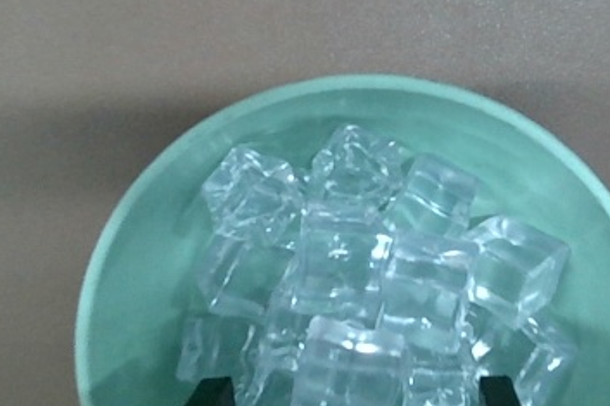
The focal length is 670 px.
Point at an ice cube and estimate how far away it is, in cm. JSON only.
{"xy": [351, 365], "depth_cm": 18.2}
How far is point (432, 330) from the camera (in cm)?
18.1
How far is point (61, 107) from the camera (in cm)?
19.7
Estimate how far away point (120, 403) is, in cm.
16.2
